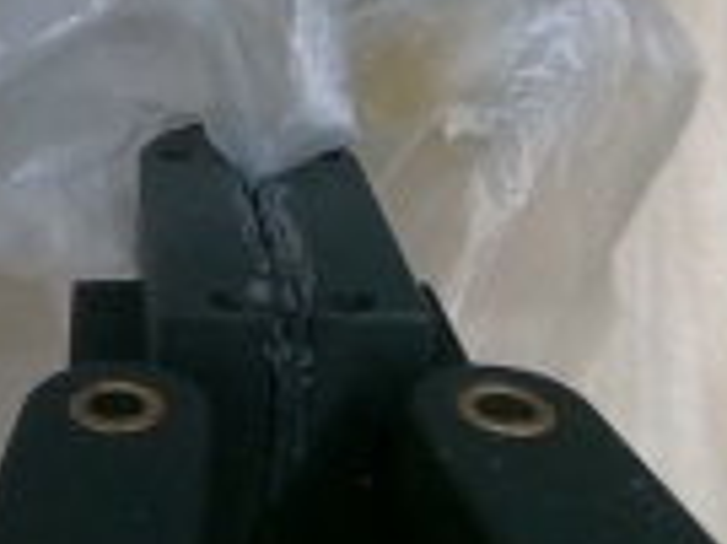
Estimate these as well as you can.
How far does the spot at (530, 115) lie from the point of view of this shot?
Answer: approximately 13.8 cm
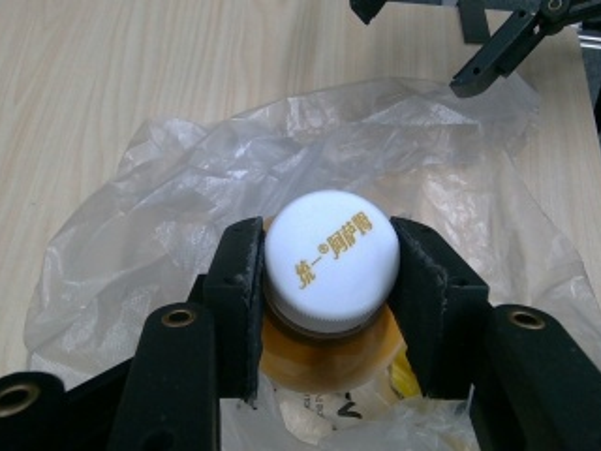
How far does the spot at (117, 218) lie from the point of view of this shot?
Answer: approximately 25.6 cm
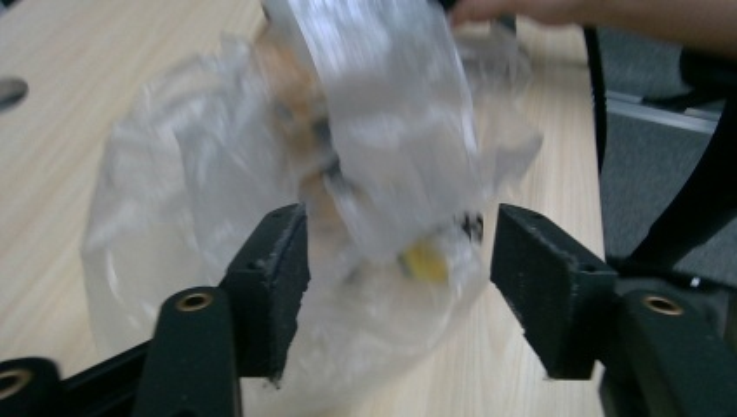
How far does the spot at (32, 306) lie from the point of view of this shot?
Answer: approximately 23.7 cm
